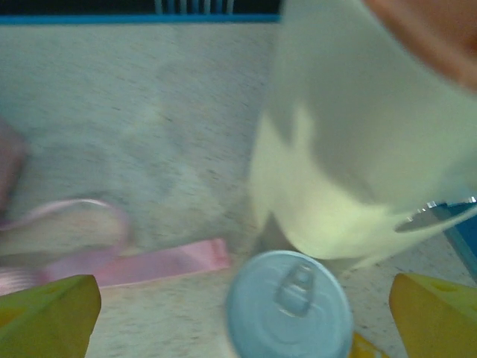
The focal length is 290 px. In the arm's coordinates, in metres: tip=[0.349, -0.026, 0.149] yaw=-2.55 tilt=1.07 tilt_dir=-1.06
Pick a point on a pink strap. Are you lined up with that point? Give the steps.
Pink strap: at (112, 268)
Spot straight below the gripper: (222, 329)
Error right in the image ≈ -0.082 m
Error up in the image ≈ 0.049 m
Image right, in the arm's axes = (cos(yaw), sin(yaw)) = (cos(-2.55), sin(-2.55)) = (-0.830, -0.558)
Image up, in the arm's axes = (-sin(yaw), cos(yaw)) = (0.558, -0.830)
Move = error right · image right + error up · image up = -0.082 · (-0.830, -0.558) + 0.049 · (0.558, -0.830) = (0.095, 0.005) m
Goal = tip + move = (0.349, -0.026) + (0.095, 0.005) = (0.444, -0.021) m
Distance to move = √(0.095² + 0.005²) = 0.095 m
Lined up (within 0.02 m)? 0.095 ≥ 0.02, so no
